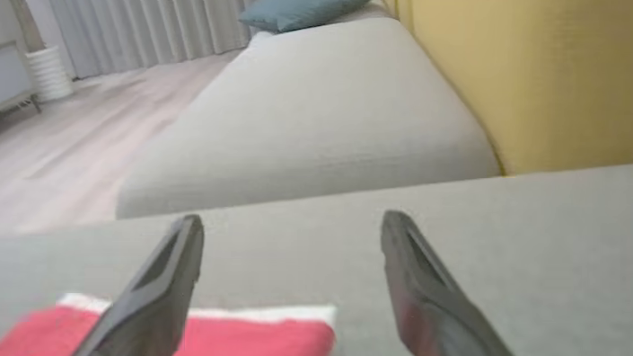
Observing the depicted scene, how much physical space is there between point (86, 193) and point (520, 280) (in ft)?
5.045

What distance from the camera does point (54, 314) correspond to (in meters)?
0.223

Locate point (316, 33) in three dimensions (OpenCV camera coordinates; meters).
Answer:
(-0.001, -0.441, 1.375)

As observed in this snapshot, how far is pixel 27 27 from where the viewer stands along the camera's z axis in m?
3.005

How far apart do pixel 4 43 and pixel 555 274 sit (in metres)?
3.216

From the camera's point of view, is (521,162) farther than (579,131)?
Yes

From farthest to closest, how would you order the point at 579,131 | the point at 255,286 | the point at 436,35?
the point at 436,35
the point at 579,131
the point at 255,286

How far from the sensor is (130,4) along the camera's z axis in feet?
11.725

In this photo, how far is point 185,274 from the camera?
9.3 centimetres

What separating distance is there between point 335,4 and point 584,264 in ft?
4.880

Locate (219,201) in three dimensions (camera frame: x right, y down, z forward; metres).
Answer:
(-0.135, 0.033, 0.609)

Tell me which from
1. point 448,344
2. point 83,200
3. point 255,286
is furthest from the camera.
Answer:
point 83,200

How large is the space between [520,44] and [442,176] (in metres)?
0.175

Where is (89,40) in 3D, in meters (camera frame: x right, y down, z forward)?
(-1.964, -1.187, 3.726)

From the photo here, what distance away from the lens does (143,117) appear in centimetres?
230.4

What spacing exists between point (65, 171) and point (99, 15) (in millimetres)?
2444

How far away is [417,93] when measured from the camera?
0.731 meters

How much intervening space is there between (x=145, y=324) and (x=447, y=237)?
282 mm

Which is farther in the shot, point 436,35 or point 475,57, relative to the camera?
point 436,35

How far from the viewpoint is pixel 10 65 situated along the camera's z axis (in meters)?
2.627

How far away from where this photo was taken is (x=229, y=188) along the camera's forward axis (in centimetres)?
60.8

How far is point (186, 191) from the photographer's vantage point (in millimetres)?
615

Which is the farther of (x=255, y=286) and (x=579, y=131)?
(x=579, y=131)
